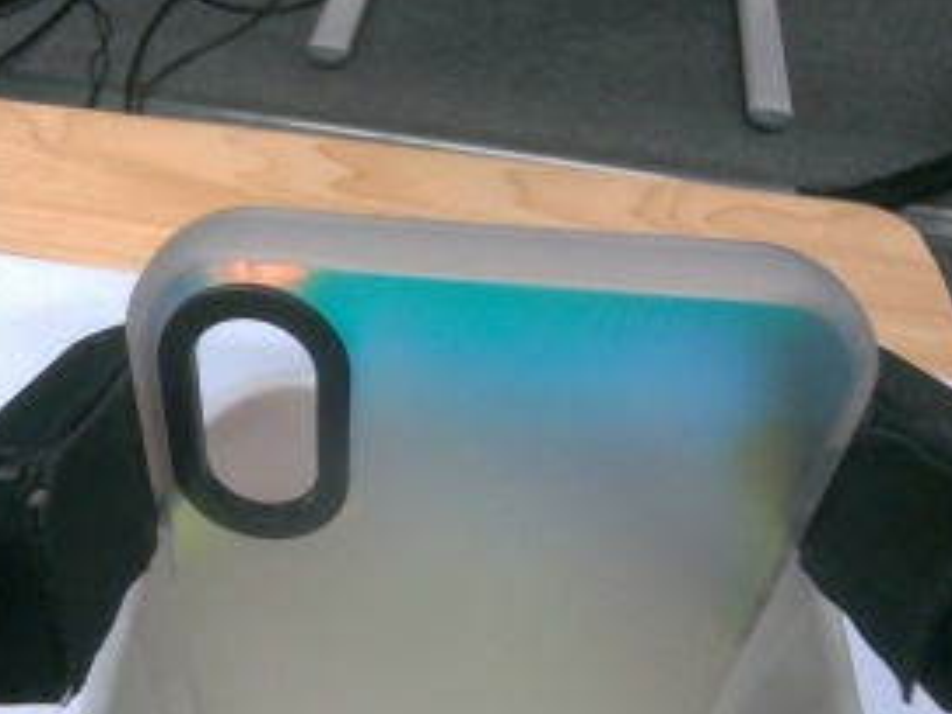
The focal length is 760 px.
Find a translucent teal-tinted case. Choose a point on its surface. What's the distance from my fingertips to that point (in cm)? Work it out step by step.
Where the fingertips would meet: at (447, 368), depth ≈ 11.2 cm
Translucent teal-tinted case: at (582, 393), depth ≈ 7.2 cm
Forward = object depth − fingertip depth = 7.2 − 11.2 = -4.0 cm
Right of the fingertips ≈ 1.0 cm
Down from the fingertips ≈ 0.0 cm
Total distance = √(forward² + right² + down²) = √((-4.0)² + 1.0² + 0.0²) = 4.1 cm
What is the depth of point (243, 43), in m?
1.352
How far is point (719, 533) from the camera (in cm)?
7.9
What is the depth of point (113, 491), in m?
0.076
